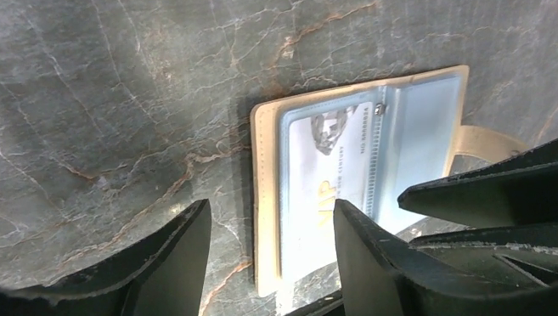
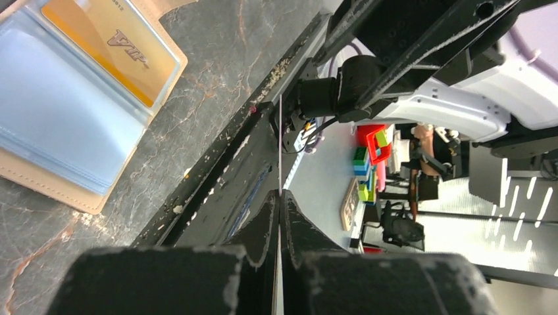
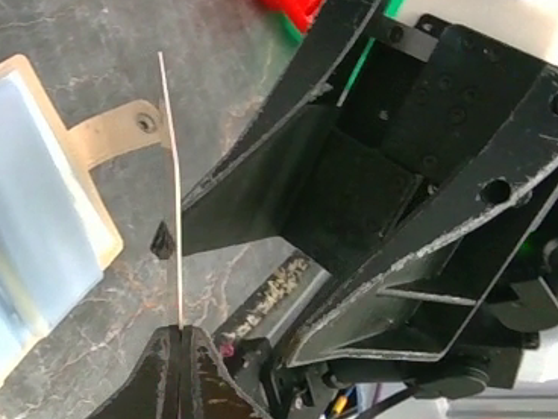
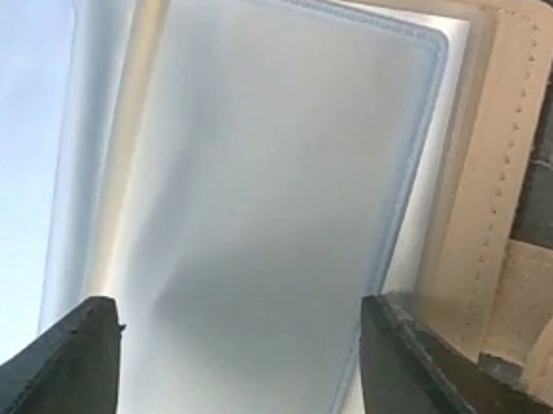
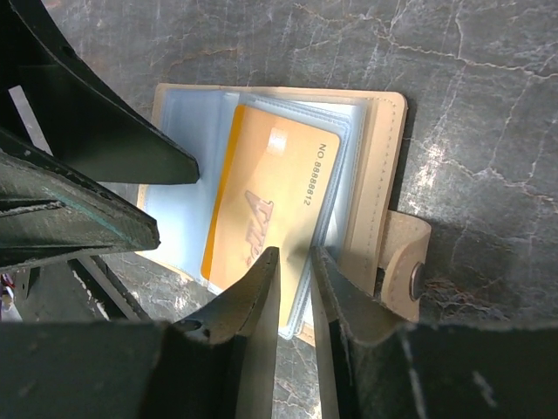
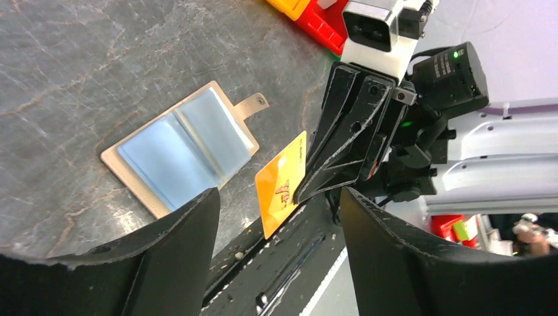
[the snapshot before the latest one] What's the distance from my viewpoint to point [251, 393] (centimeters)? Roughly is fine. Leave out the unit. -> 7
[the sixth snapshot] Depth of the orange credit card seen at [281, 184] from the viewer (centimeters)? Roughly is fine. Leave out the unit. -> 21
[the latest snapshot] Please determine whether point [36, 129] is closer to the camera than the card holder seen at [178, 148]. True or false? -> true
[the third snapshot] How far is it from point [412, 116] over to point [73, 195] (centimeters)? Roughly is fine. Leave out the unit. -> 15
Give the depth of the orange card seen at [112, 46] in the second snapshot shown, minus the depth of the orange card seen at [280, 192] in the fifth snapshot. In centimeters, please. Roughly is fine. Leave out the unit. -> 4
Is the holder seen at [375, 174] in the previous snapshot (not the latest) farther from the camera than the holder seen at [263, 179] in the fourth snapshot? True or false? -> false
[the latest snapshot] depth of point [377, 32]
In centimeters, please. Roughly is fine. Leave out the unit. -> 23
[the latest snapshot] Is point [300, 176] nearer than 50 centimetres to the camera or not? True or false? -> true
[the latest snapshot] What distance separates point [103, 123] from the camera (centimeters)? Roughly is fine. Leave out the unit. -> 26
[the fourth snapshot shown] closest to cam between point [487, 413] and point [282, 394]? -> point [487, 413]
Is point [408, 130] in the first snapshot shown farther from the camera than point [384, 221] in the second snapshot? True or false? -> false
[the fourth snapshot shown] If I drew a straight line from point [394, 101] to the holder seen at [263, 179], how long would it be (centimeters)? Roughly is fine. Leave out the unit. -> 3
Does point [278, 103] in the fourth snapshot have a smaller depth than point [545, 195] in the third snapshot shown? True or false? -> true
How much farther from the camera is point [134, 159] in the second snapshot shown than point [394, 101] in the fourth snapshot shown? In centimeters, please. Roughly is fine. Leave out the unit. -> 8
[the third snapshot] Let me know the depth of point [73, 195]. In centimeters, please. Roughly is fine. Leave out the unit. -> 29
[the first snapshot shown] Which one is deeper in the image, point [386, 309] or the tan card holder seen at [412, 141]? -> tan card holder seen at [412, 141]
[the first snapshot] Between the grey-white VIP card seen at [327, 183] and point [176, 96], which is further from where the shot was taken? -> grey-white VIP card seen at [327, 183]
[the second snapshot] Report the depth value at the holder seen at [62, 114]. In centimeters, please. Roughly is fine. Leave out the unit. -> 17
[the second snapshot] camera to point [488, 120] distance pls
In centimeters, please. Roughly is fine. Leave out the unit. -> 40
